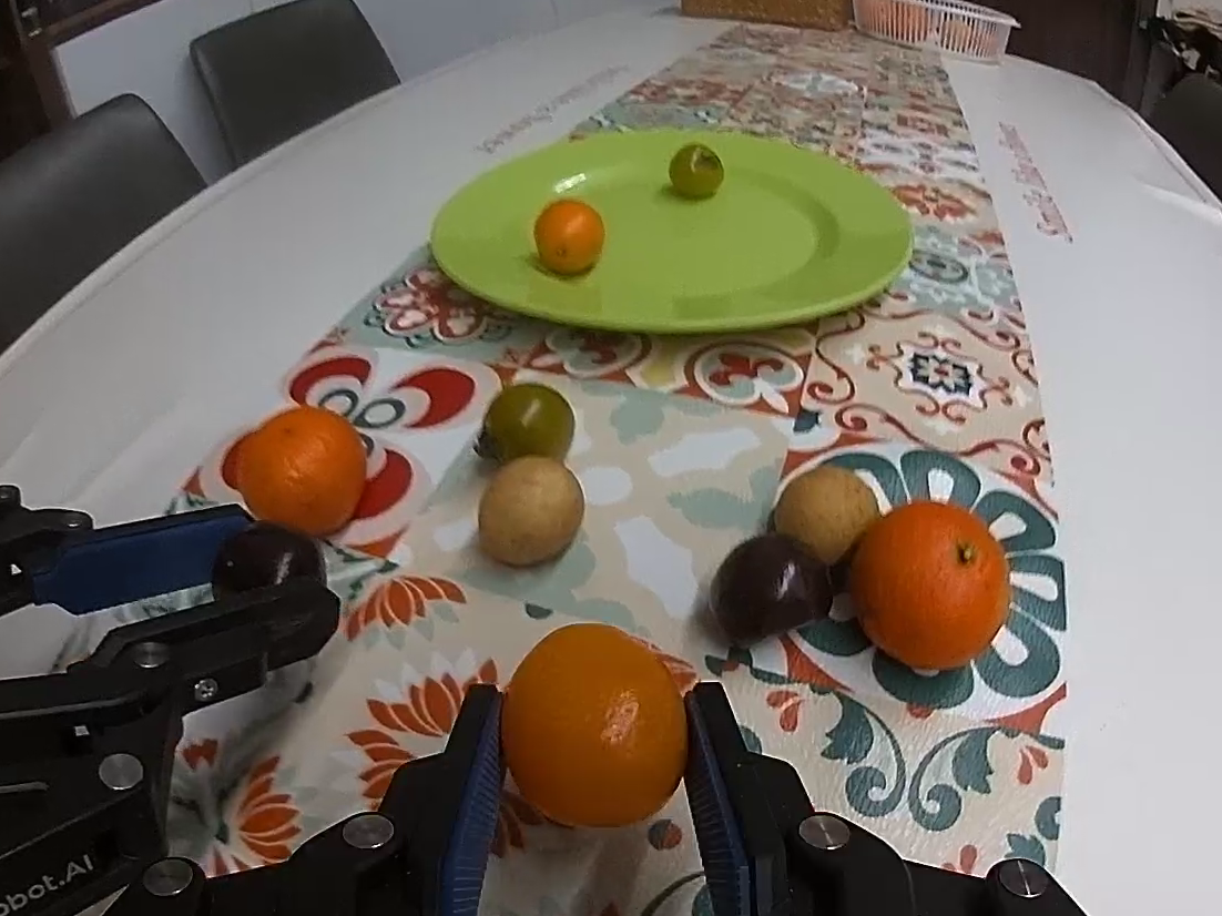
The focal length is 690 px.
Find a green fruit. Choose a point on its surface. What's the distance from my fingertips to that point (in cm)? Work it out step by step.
Where the fingertips would meet: at (600, 708), depth ≈ 12.9 cm
Green fruit: at (526, 419), depth ≈ 19.0 cm
Forward = object depth − fingertip depth = 19.0 − 12.9 = 6.1 cm
Right of the fingertips ≈ -2.0 cm
Down from the fingertips ≈ -6.4 cm
Distance = √(forward² + right² + down²) = √(6.1² + (-2.0)² + (-6.4)²) = 9.1 cm
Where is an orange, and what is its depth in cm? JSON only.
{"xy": [593, 729], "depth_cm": 10.0}
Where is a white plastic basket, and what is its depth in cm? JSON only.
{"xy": [895, 13], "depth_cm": 70.1}
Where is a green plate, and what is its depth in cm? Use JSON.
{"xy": [796, 234], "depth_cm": 28.8}
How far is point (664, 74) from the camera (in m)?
0.546
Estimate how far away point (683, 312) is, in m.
0.228
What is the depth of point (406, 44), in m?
1.182
